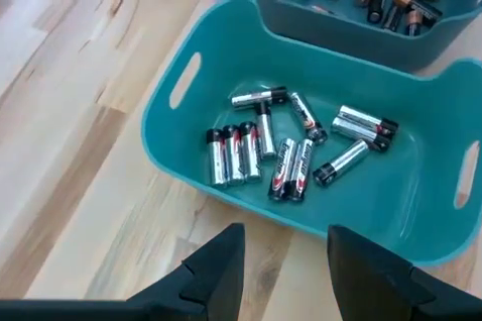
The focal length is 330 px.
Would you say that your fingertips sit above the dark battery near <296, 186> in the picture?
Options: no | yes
no
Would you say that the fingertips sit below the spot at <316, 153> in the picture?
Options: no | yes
yes
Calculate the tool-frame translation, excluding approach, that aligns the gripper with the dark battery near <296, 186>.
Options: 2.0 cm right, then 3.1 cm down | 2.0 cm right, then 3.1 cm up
2.0 cm right, then 3.1 cm down
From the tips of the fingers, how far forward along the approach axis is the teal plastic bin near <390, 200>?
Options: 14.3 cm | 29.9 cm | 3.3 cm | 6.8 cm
14.3 cm
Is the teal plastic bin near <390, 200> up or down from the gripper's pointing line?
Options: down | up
down
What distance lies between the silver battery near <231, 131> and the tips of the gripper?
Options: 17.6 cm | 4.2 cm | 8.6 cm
17.6 cm
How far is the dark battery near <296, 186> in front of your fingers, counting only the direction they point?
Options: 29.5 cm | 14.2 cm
14.2 cm
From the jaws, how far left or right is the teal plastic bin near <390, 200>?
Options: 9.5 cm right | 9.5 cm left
9.5 cm right
